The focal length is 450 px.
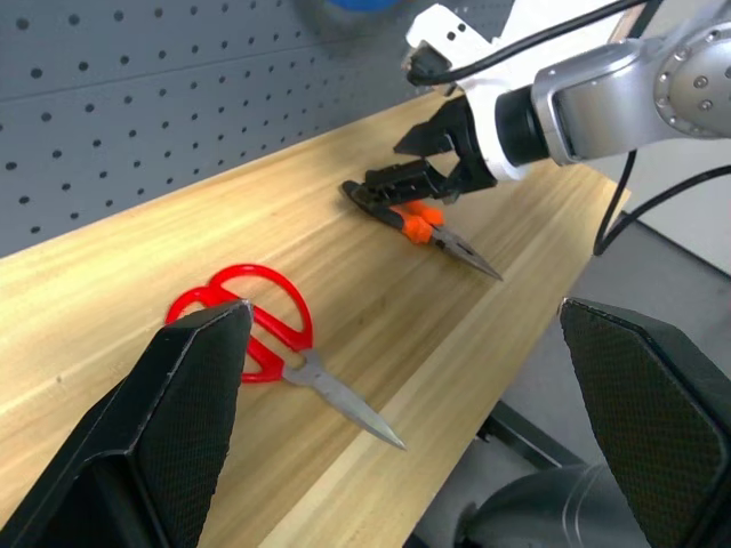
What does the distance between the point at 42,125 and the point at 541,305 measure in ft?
1.251

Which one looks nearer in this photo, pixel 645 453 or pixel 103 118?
pixel 645 453

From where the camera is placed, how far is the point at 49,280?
0.286m

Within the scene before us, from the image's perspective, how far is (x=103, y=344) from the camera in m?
0.265

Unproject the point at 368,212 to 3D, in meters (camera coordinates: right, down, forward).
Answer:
(0.005, -0.055, 0.398)

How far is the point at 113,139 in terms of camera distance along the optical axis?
301mm

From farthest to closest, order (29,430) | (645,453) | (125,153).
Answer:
(125,153)
(29,430)
(645,453)

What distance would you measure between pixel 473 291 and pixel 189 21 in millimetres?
286

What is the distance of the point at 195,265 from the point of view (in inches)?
12.72

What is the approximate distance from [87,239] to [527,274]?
1.176 feet

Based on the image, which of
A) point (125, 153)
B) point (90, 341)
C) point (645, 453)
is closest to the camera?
point (645, 453)

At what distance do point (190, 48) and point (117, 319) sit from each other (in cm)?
18.7

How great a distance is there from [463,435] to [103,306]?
0.787ft

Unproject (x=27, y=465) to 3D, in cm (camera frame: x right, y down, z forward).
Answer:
(-16.1, 9.2, 21.4)

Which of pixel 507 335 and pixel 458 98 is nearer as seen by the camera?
pixel 458 98

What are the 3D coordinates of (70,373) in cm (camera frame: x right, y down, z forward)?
(-16.2, 5.5, 24.8)

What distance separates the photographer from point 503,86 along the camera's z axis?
277 millimetres

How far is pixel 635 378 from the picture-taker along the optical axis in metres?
0.074

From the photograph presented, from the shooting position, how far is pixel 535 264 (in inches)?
16.75

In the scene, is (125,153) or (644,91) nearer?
(644,91)

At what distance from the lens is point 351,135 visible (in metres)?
0.496

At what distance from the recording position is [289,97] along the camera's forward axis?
0.409 meters

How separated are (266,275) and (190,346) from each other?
25.8 cm
